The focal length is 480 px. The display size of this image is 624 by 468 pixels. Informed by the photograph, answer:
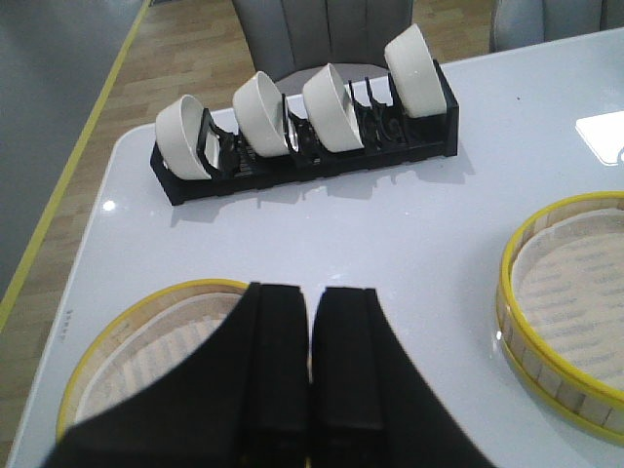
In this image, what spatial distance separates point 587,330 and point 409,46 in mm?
362

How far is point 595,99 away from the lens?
673 mm

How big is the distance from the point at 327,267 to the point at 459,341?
16.5cm

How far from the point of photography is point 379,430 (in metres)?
0.07

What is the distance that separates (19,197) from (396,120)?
195.7 centimetres

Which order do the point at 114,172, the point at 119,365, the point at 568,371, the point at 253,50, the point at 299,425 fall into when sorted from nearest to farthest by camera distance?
the point at 299,425
the point at 568,371
the point at 119,365
the point at 114,172
the point at 253,50

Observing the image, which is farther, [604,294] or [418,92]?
[418,92]

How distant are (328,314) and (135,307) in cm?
42.7

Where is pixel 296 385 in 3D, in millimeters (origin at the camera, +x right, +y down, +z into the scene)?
(-3, 29, 80)

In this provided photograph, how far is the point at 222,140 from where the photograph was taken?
71.2cm

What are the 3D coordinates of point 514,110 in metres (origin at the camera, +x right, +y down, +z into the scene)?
(0.288, -0.145, 0.688)

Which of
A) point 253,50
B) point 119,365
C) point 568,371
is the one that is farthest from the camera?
point 253,50

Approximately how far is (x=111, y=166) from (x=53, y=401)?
15.11 inches

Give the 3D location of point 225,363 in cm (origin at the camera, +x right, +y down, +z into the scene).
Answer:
(-1.5, 2.5, 8.1)

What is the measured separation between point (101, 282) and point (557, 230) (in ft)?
1.71

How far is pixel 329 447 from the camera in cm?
7.2

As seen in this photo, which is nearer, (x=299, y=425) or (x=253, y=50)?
(x=299, y=425)

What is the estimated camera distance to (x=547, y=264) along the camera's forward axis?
1.521ft

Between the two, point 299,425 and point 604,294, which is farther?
point 604,294

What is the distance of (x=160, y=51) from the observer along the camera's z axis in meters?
3.04

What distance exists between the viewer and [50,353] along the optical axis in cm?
53.7

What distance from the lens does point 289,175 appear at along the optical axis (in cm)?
65.6

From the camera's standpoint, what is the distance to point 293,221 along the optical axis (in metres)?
0.61
